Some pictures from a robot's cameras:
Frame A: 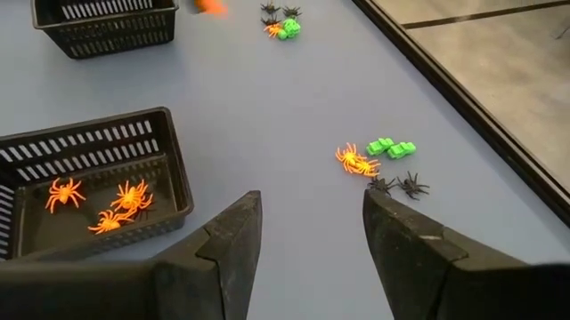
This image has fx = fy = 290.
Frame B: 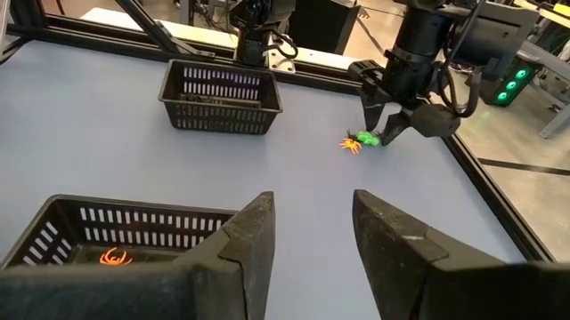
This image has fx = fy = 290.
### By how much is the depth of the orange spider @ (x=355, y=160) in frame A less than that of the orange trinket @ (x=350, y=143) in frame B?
13.8 centimeters.

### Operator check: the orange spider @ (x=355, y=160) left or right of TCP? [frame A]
Right.

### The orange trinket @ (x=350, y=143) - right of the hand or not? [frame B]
Yes.

